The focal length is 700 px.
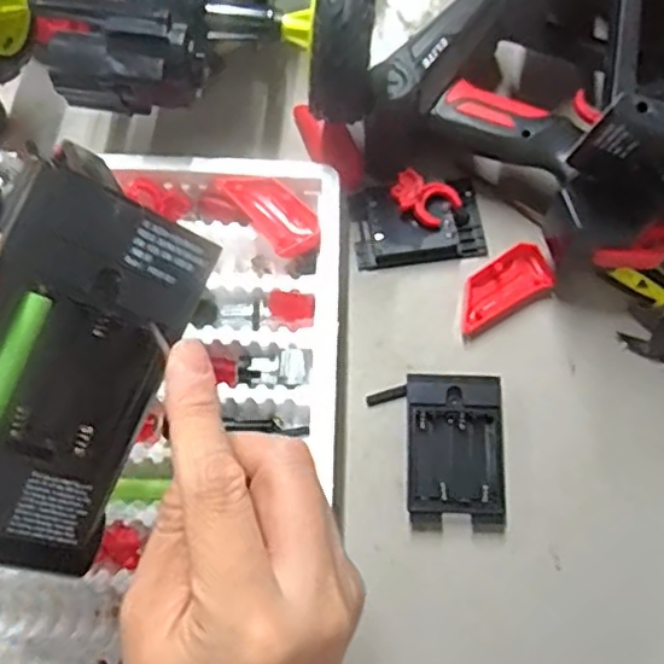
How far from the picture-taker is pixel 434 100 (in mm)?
413

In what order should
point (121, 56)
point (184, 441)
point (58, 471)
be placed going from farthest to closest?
point (121, 56) > point (58, 471) > point (184, 441)

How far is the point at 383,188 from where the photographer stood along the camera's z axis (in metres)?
0.440

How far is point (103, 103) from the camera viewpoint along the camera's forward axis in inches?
15.89

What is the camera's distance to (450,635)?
1.244ft

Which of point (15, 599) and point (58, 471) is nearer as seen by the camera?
point (58, 471)

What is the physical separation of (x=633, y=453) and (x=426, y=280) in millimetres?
158

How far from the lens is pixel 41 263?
0.732ft

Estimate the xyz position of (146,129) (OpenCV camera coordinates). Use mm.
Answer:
(-125, -137, 472)

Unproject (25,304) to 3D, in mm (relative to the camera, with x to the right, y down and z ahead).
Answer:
(-98, -9, 224)

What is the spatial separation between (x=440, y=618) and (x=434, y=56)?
12.55 inches

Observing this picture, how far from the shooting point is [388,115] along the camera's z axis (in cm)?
41.5

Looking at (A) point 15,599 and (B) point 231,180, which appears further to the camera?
(B) point 231,180

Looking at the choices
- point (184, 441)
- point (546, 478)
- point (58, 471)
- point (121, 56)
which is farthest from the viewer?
point (546, 478)

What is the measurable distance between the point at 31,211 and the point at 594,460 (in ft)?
1.074

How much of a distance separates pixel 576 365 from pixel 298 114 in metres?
0.245

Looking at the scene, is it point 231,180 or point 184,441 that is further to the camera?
point 231,180

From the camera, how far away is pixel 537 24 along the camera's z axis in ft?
1.403

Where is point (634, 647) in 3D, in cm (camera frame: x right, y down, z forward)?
(16.3, 17.0, 37.6)

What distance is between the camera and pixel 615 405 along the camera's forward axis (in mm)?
413

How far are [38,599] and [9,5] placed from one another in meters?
0.325

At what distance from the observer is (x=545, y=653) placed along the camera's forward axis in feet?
1.226

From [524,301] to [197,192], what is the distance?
210 mm
